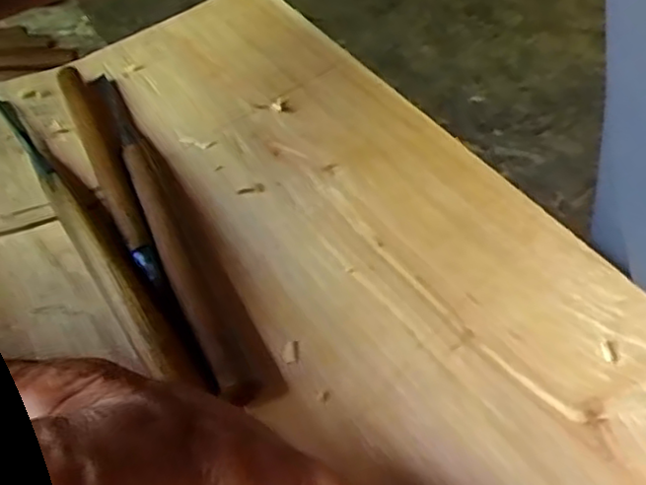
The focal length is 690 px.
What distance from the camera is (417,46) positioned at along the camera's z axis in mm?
1584

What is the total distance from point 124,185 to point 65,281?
57 millimetres

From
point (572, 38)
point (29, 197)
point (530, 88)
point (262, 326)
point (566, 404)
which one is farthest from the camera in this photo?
point (572, 38)

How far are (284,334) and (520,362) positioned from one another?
0.327ft

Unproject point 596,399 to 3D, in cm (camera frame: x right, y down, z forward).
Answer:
(10.7, 6.1, 27.2)

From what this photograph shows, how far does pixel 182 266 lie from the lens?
1.046ft

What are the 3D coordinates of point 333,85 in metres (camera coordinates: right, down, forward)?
(0.007, -0.095, 0.414)

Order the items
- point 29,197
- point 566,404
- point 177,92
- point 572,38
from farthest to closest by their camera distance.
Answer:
point 572,38 > point 177,92 > point 29,197 > point 566,404

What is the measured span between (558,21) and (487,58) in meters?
0.349

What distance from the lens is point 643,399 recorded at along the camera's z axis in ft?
0.890

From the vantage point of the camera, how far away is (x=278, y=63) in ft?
1.414

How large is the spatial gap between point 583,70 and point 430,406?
4.863 ft

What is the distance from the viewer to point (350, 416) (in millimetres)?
279

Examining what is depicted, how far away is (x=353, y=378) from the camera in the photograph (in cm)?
28.9

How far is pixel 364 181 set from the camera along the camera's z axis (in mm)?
359

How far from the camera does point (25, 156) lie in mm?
374

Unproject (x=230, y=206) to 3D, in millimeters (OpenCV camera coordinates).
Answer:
(-48, -19, 353)

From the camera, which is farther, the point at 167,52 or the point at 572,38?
the point at 572,38

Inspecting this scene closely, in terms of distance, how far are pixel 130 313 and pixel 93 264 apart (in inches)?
1.66

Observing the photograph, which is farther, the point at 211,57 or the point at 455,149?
the point at 211,57

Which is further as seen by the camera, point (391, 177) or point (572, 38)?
point (572, 38)

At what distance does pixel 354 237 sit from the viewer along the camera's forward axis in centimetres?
33.7

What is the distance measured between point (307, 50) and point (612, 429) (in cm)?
28.4
